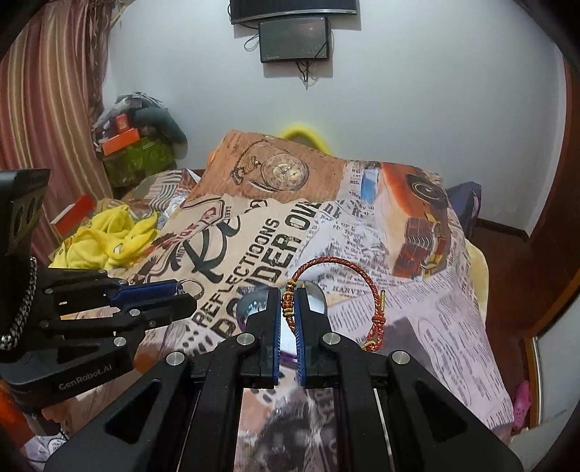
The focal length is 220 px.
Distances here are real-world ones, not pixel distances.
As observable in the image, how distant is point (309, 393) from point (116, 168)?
179.0 centimetres

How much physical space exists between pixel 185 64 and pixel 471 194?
204.4cm

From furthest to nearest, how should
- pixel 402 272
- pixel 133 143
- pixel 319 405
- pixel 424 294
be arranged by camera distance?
pixel 133 143 → pixel 402 272 → pixel 424 294 → pixel 319 405

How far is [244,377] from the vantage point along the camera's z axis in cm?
6.5

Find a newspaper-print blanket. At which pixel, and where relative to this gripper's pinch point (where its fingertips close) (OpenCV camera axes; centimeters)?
(417,309), offset (17.0, 5.1, 10.8)

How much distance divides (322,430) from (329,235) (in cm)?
27.4

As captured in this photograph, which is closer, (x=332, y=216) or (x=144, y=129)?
(x=332, y=216)

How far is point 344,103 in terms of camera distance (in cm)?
109.9

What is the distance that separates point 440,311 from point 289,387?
0.210 m

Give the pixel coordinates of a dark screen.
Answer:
(294, 38)

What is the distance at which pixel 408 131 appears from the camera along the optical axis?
1.075 meters

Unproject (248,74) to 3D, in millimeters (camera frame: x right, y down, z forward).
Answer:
(-215, -1034, 1111)

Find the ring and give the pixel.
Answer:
(192, 287)

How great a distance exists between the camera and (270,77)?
1101 millimetres

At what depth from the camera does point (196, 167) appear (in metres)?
1.666

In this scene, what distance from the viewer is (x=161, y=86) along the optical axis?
49.03 inches

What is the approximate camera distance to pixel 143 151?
4.151 ft

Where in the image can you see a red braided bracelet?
(337, 262)

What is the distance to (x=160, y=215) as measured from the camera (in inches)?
26.12

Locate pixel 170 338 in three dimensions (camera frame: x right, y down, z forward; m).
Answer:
(-0.128, 0.112, 0.214)
